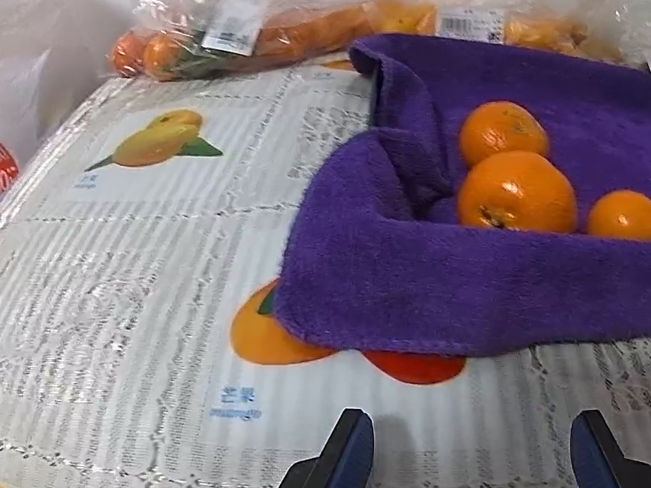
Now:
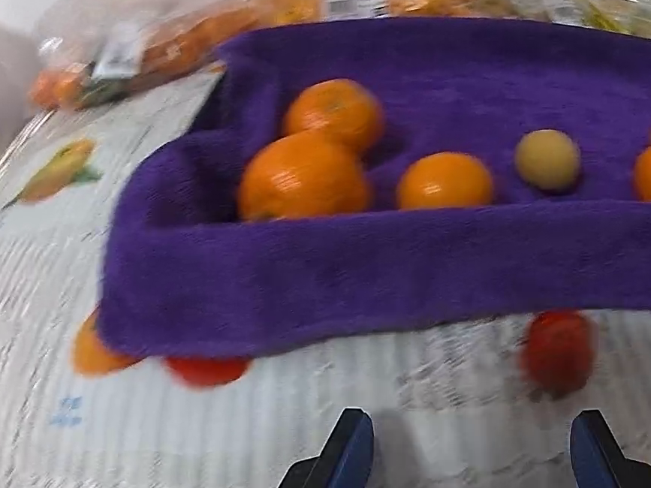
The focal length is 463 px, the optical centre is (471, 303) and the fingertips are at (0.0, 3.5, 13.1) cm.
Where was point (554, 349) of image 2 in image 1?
out of view
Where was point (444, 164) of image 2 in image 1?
[630, 201]
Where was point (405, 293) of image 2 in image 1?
[617, 309]
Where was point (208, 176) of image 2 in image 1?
[399, 173]
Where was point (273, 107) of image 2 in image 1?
[431, 116]
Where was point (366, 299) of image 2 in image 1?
[586, 311]
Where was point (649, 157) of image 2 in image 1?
out of view
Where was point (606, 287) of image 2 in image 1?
out of view
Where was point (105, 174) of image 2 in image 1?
[227, 151]
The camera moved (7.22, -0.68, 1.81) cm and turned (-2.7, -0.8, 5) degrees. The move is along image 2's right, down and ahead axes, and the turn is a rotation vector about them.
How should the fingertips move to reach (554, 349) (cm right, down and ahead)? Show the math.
Match in image 1: out of view, so can't triangulate
Estimated depth ≈ 12.8 cm
Right of the camera = (x − centre x) × depth / focal length = (554 − 471) × 12.8 / 463 = 2.3 cm
Down from the camera = (y − centre y) × depth / focal length = (349 − 303) × 12.8 / 463 = 1.3 cm
From the fingertips = (right, down, depth) − fingertips = (2.3, 1.3, 12.8) − (0.0, 3.5, 13.1) = (2.3, -2.2, -0.3) cm
Would closing now pinch that exact spot? no
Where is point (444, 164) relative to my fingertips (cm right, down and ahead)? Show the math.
Match in image 1: (630, 201)
Lens distortion: small
Without the rotation = (630, 201) rotated by (2.7, 0.8, -5) degrees = (629, 163)
Parallax in x = 629 − 444 = 185 px
Pixels from centre = 629 − 471 = 158 px
Depth = (focal length × move right − pixels from centre × move ahead) / parallax = (463 × 7.22 − 158 × 1.81) / 185 = (3342.86 − 285.98) / 185 = 3056.88 / 185 = 16.5 cm
Right of the camera ≈ -1.0 cm
Down from the camera ≈ -5.1 cm
From the fingertips = (right, down, depth) − fingertips = (-1.0, -5.1, 16.5) − (0.0, 3.5, 13.1) = (-1.0, -8.6, 3.4) cm
Would closing now pinch that exact spot? no
